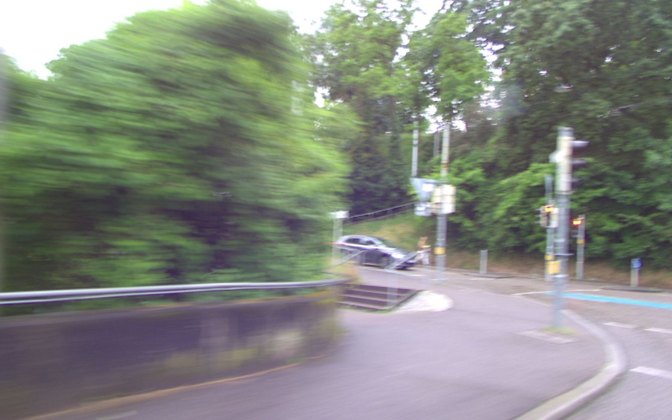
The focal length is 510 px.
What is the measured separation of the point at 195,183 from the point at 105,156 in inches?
52.3

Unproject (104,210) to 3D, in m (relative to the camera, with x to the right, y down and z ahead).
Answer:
(-2.69, 0.00, 5.69)

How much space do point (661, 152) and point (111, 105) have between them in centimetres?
2762

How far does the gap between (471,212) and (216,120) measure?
33.7 meters

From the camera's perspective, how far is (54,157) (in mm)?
4072

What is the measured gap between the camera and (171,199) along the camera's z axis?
5.01 m

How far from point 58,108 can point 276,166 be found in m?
2.58

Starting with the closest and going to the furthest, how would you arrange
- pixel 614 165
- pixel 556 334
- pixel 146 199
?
pixel 146 199 → pixel 556 334 → pixel 614 165

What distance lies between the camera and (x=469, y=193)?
109 ft

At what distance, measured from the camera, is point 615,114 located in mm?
27633

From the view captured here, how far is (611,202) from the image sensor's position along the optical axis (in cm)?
2865

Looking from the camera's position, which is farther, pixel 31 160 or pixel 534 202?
pixel 534 202

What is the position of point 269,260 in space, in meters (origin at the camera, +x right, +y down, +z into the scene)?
(-0.88, 0.63, 6.59)

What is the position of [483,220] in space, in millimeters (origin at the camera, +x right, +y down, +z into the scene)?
(9133, 690, 33039)

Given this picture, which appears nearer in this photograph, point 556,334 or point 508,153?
point 556,334

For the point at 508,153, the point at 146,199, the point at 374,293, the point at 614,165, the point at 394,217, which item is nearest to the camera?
the point at 146,199

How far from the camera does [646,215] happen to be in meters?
26.8

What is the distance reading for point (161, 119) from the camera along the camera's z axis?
4674 millimetres

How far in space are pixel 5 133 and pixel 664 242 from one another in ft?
101

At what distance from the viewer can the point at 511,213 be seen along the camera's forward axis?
3043cm

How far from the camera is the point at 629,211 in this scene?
2672 cm

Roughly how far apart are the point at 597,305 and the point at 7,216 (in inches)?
493

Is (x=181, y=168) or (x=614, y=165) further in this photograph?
(x=614, y=165)
